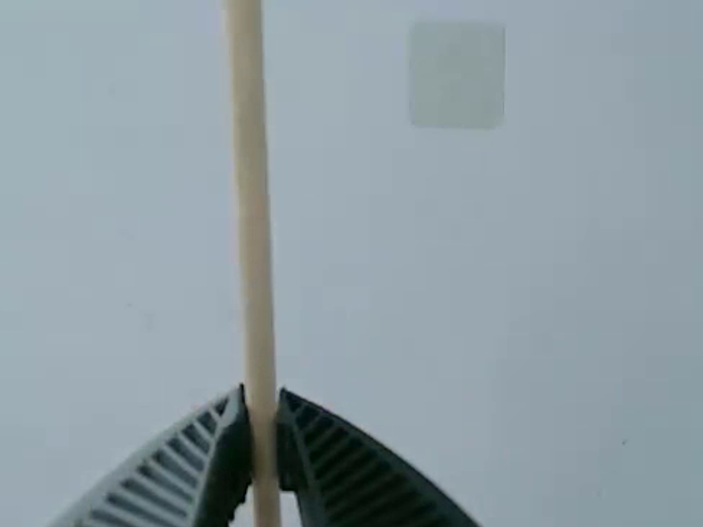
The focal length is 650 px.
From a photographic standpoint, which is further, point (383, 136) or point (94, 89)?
point (383, 136)

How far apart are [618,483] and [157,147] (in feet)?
1.12

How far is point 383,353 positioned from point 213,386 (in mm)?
96

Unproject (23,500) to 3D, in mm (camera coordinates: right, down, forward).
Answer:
(-165, 119, 317)

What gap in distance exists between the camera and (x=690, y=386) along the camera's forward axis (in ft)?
1.37

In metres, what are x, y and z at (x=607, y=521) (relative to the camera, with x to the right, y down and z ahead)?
(0.161, 0.163, 0.414)

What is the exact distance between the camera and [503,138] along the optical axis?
37.5cm

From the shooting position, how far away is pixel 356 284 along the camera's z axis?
0.36 metres

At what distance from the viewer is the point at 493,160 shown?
1.230 ft

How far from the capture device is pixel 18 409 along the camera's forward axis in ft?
1.03

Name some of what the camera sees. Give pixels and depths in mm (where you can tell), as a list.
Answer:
- pale wall (553,303): 391 mm
- single chopstick (247,200)

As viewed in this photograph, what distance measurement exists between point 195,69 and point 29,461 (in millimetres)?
214

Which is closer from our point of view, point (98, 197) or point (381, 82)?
point (98, 197)

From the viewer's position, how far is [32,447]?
1.038 feet

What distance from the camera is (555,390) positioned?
396 millimetres

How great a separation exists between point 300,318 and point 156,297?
77mm

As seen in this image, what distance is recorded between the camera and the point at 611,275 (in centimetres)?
39.8
